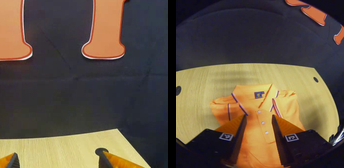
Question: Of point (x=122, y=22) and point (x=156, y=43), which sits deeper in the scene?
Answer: point (x=156, y=43)

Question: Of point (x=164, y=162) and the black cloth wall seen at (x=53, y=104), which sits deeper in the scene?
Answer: point (x=164, y=162)

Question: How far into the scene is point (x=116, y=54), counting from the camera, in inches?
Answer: 21.6 inches

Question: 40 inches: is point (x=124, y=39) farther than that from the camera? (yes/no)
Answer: no

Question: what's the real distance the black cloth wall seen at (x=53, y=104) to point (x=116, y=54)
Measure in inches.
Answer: 12.0 inches

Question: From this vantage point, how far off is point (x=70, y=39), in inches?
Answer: 18.8 inches

